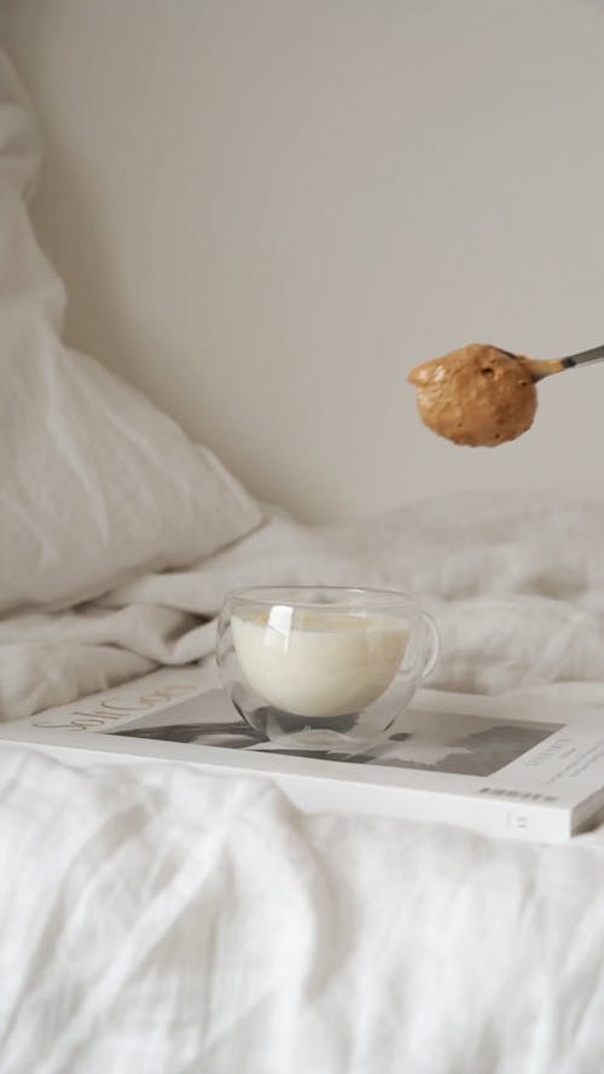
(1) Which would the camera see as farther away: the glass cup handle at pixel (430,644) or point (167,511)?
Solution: Point (167,511).
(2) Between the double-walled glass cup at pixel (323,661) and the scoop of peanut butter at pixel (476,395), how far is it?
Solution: Around 15.1 cm.
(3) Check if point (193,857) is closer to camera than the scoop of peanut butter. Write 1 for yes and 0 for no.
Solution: 1
